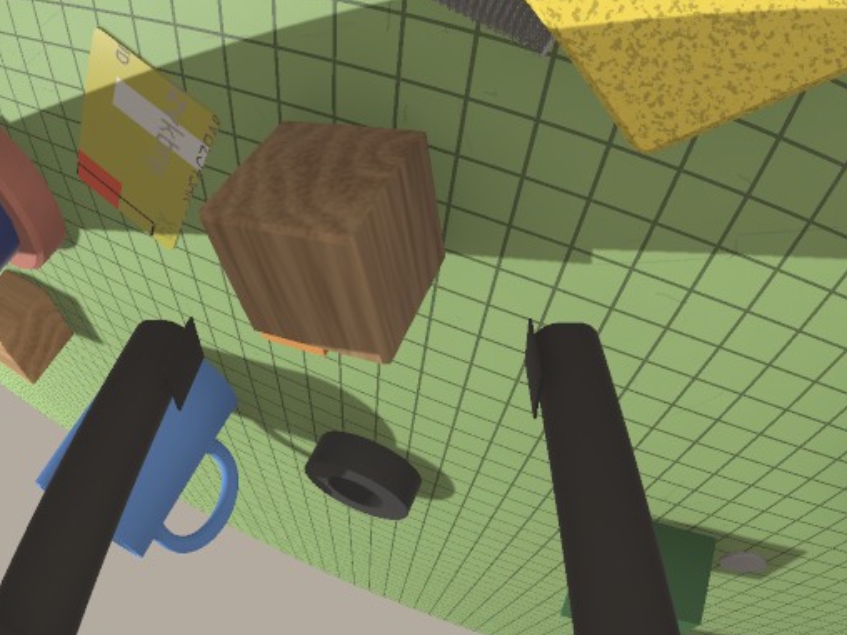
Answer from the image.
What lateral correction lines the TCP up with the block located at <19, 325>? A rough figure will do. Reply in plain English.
To line the gripper up with the block located at <19, 325>, it needs to move 24 centimeters to the left.
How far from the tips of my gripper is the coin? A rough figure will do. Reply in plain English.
Measured at the fingertips, my distance to the coin is 25 centimeters.
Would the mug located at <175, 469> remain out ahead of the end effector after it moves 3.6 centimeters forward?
Yes.
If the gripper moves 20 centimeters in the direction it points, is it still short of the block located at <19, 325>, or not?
No.
